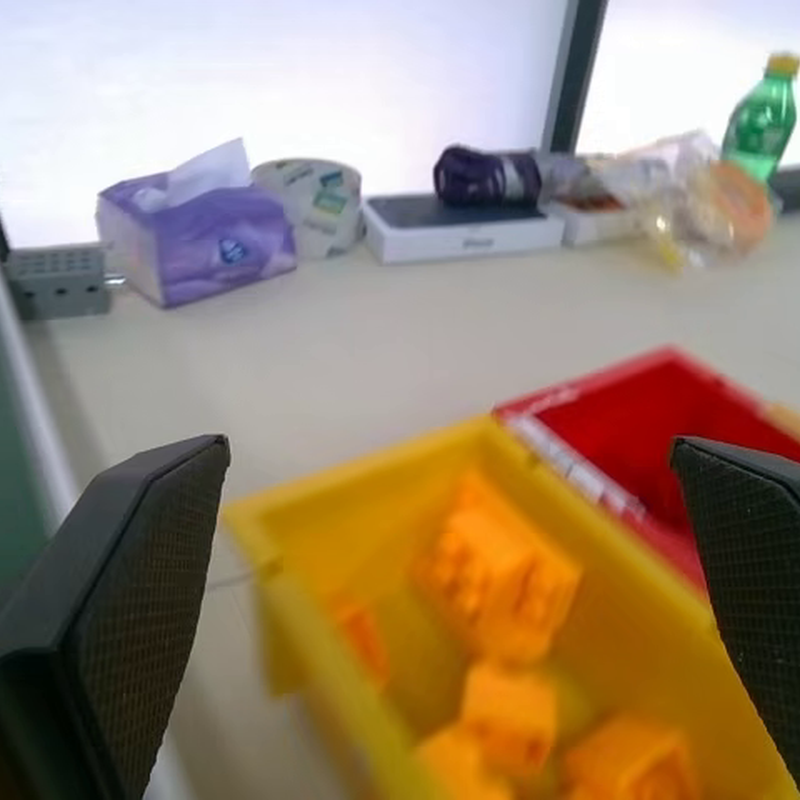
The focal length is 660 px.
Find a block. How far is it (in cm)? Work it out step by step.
Location: (632, 759)
Edge pixels: (565, 757), (690, 757)
Span in the image = 690 - 565 = 125 px
True span ≈ 4.0 cm
Distance = focal length · true span / span in the image = 660 · 4.0 / 125 = 21.1 cm
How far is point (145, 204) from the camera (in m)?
0.465
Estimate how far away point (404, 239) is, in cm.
55.9
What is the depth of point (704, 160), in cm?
65.2
